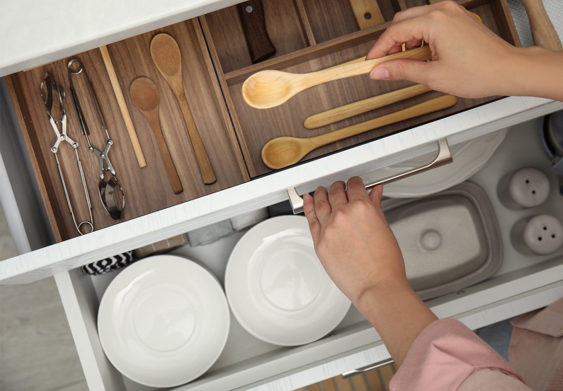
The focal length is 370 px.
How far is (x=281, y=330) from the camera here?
0.79 m

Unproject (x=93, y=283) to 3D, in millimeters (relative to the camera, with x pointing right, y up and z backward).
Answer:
(-417, -196, -829)

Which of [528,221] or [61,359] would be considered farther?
[61,359]

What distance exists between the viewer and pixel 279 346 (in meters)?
0.81

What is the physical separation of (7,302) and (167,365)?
707 mm

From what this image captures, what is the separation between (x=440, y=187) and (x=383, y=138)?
43 cm

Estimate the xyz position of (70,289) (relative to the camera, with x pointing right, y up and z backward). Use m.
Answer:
(-0.40, -0.18, -0.70)

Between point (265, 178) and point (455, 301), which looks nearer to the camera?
point (265, 178)

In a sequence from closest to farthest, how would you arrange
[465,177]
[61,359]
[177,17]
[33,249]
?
[177,17] < [33,249] < [465,177] < [61,359]

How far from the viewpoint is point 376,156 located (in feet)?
1.63

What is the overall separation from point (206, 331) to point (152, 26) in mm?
594

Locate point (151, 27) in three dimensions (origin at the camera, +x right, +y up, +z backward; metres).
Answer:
(-0.17, 0.21, -0.47)

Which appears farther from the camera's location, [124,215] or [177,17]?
[124,215]

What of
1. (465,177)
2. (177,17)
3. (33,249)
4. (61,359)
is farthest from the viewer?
(61,359)

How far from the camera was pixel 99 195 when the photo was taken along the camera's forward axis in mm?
691

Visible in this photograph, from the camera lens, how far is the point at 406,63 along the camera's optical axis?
20.6 inches

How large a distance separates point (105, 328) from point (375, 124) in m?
0.67

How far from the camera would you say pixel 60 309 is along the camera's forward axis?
1189mm

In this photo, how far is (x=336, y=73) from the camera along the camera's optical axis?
1.79 feet

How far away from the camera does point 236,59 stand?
0.71 metres

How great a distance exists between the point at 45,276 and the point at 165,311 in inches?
9.4

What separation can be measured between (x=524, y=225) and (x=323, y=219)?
2.02 ft

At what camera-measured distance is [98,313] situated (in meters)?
0.77
